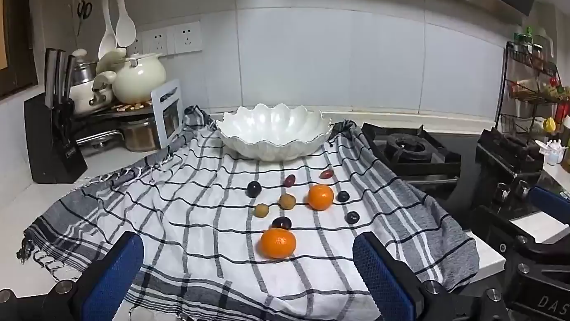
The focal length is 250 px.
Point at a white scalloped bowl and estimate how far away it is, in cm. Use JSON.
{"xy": [279, 132], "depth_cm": 69.9}
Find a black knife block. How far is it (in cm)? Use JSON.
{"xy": [56, 160], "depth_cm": 49.3}
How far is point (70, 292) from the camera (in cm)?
6.2
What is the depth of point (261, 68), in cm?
70.6
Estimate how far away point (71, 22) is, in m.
0.56
